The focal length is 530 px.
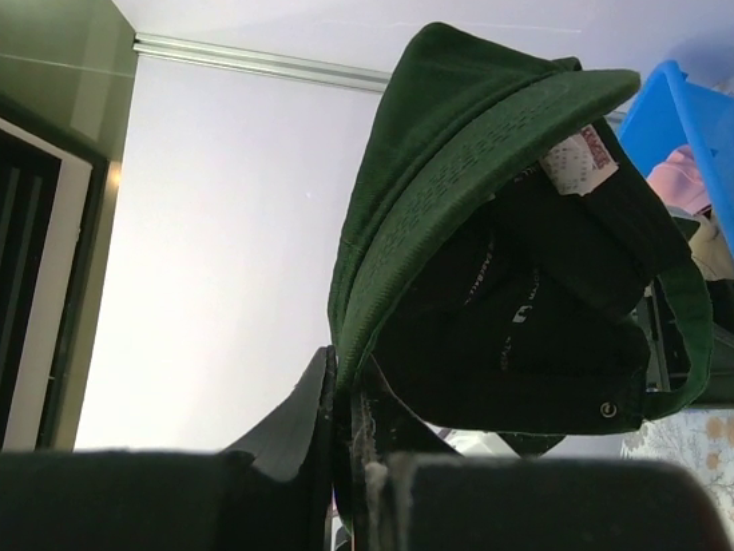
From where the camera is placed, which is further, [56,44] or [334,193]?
[56,44]

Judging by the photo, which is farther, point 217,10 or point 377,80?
point 377,80

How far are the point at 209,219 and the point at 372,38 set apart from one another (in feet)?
1.37

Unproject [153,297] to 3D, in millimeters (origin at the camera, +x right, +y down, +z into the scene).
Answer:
(-393, 41, 946)

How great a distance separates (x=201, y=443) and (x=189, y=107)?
0.61 m

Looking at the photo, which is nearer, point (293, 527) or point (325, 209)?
point (293, 527)

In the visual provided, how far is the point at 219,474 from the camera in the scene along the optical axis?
0.03m

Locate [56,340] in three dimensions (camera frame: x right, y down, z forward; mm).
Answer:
(-1542, 322, 2526)

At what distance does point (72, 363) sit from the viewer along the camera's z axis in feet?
8.51

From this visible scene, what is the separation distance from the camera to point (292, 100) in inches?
36.98

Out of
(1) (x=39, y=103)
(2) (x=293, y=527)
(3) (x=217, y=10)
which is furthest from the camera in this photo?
(1) (x=39, y=103)

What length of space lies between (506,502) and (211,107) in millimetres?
1009

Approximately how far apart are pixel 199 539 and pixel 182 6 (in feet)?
3.05

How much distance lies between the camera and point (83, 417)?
37.27 inches

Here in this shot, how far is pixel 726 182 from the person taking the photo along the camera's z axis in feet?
1.75

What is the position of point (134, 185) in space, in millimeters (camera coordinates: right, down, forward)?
(-430, -167, 952)

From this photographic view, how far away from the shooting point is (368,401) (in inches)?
3.79

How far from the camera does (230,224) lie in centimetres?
94.2

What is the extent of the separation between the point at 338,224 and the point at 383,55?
0.29 metres

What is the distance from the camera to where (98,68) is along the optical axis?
154.8 cm

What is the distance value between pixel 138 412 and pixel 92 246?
1.98m

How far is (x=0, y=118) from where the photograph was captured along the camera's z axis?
207.7cm

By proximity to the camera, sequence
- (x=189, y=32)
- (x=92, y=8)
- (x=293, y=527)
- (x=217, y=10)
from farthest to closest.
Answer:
(x=92, y=8), (x=189, y=32), (x=217, y=10), (x=293, y=527)
